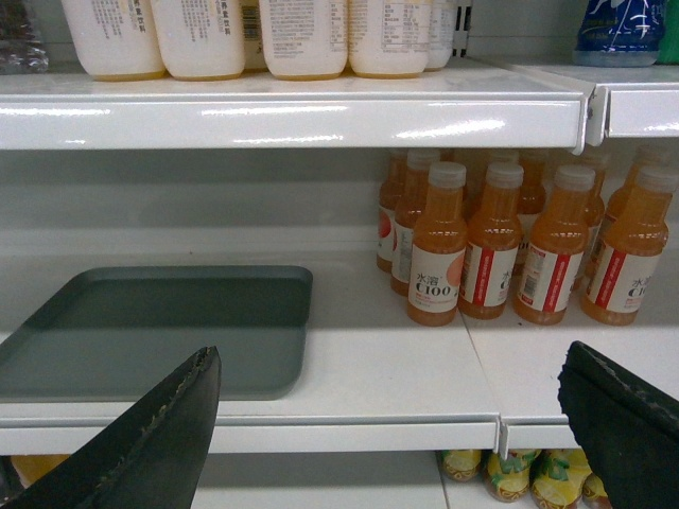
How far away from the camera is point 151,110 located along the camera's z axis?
0.847 feet

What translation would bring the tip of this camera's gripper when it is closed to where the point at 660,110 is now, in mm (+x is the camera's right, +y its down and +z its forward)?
(186, -117, 163)

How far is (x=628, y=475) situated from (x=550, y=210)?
0.469m

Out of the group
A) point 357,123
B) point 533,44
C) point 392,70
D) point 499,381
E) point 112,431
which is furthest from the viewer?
point 533,44

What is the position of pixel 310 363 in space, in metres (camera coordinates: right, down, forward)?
(-0.041, 0.114, 0.475)

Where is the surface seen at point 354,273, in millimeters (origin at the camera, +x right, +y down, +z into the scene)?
(11, 17, 642)

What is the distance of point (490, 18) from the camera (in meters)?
0.560

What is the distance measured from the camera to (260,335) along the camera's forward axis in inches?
20.17

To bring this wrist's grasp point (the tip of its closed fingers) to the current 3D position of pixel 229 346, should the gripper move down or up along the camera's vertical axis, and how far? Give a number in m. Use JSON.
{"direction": "down", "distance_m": 0.076}

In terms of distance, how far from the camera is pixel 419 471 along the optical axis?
672 millimetres

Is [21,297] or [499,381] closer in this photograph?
[499,381]

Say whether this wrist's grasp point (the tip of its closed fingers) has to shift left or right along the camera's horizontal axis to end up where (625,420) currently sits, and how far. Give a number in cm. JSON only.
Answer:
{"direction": "right", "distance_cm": 4.3}

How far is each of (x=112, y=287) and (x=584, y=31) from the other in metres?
0.662

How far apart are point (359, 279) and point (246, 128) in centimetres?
38.9

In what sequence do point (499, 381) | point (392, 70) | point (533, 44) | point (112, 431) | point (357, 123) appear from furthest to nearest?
point (533, 44) > point (499, 381) > point (392, 70) > point (357, 123) > point (112, 431)

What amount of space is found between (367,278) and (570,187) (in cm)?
29.0

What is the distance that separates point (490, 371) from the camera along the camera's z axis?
0.471 meters

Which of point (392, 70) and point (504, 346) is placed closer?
point (392, 70)

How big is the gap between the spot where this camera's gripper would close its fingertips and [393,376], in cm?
37.4

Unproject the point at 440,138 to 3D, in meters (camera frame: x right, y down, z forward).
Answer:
(0.059, -0.078, 0.267)

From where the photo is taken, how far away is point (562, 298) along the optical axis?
1.721 feet

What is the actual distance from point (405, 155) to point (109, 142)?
1.253 feet

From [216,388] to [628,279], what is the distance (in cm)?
54.5

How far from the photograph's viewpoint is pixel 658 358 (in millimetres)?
491

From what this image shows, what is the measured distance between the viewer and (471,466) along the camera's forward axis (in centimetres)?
62.7

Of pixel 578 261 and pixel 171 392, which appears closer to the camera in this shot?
pixel 171 392

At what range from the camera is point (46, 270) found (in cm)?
66.3
